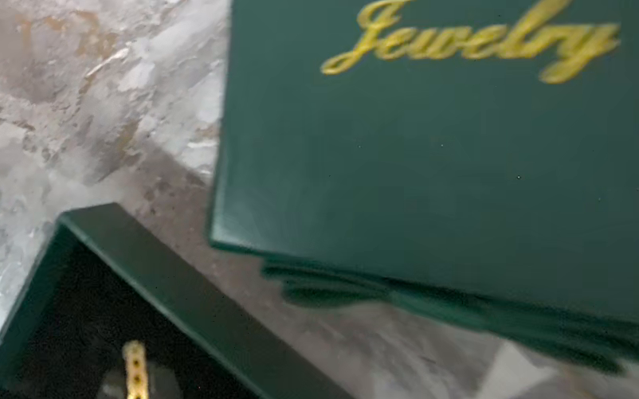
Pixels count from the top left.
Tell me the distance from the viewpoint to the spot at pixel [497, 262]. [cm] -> Roughly 10.8cm
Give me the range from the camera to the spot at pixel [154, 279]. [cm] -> Roughly 12.2cm
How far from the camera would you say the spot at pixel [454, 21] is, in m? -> Roughly 0.106m
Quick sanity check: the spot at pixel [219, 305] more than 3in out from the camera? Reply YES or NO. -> YES
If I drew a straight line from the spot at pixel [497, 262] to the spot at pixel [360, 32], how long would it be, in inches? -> Roughly 1.7in
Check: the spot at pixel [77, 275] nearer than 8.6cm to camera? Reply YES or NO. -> NO
